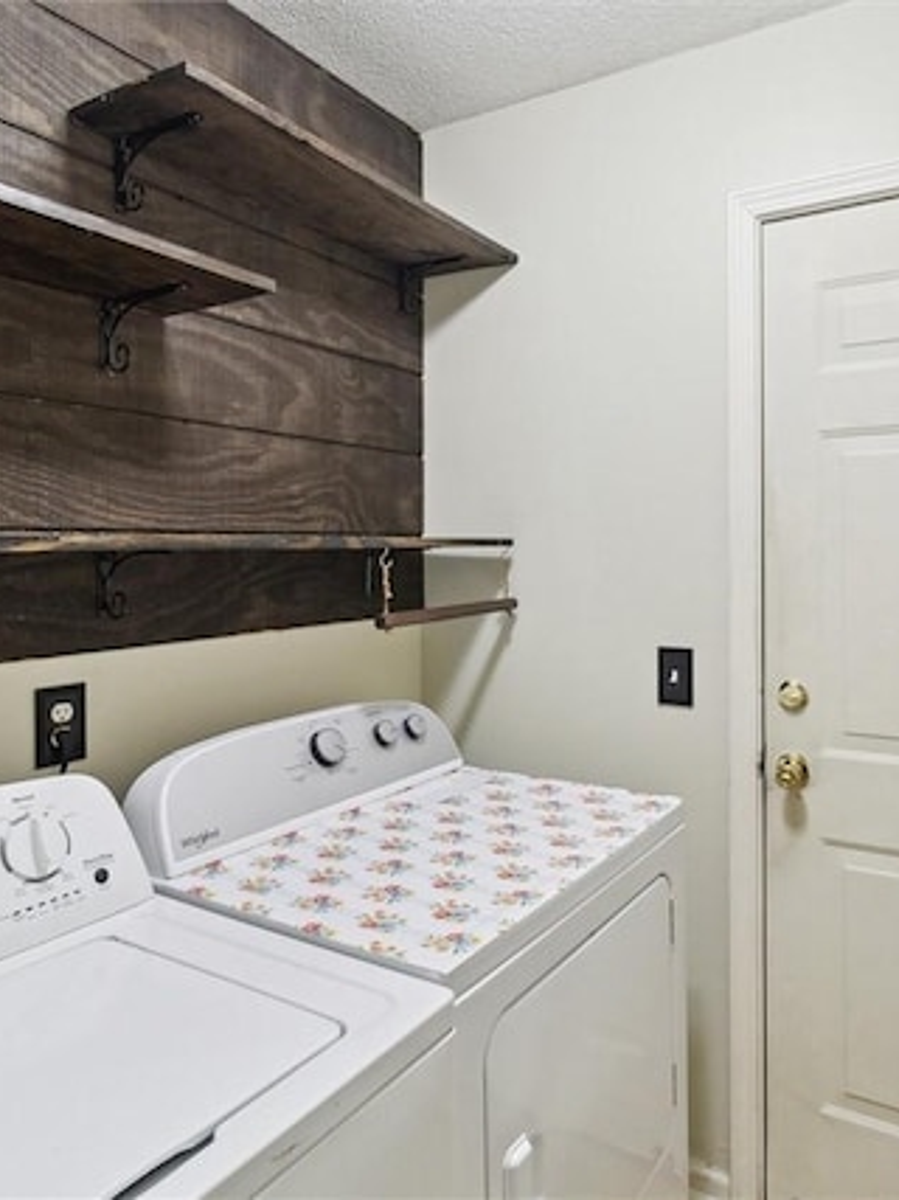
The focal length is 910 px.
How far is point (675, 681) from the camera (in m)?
1.941
